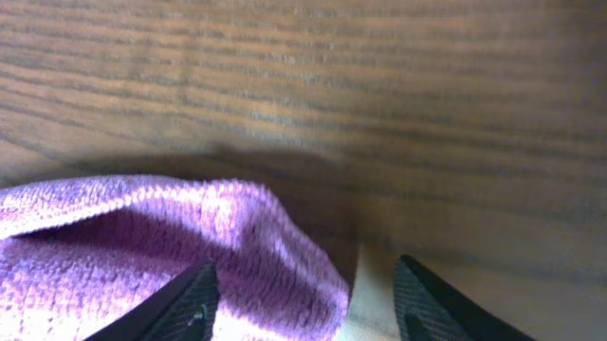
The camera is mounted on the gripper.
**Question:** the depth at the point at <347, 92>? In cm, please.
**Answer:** Its depth is about 9.8 cm.

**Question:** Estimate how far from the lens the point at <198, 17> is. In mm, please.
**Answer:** It's 110 mm away.

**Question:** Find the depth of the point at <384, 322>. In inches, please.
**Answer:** It's about 3.9 in away.

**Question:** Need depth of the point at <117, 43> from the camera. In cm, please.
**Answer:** 12.0 cm.

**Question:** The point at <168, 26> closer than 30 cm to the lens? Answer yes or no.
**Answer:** Yes.

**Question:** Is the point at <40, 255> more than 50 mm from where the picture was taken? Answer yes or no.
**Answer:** Yes.

